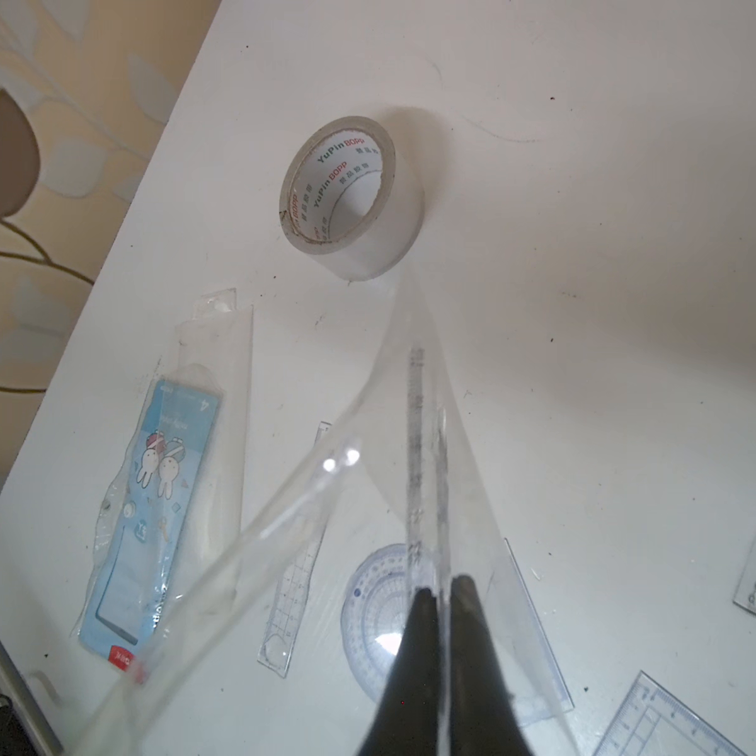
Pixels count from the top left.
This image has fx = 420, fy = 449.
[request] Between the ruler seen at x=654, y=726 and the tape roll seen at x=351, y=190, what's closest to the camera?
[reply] ruler
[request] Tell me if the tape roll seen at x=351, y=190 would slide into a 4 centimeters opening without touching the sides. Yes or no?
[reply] no
